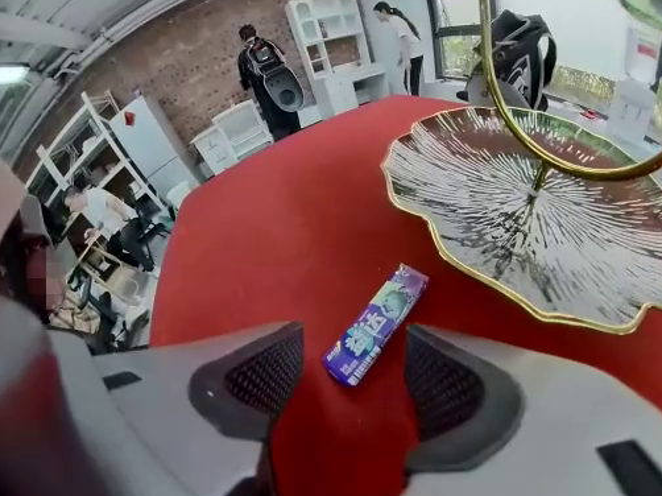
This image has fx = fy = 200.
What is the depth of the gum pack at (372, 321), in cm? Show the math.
Physical span ~ 2.1 cm
Endpoints: (361, 313), (391, 335)
Apparent span = sqrt((391 - 361)**2 + (335 - 313)**2) = 37 px
Distance from the camera = focal length * physical span / apparent span = 200 * 2.1 / 37 = 11.4 cm
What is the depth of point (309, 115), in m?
3.01
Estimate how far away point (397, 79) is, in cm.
271.5
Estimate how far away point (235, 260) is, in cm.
19.3
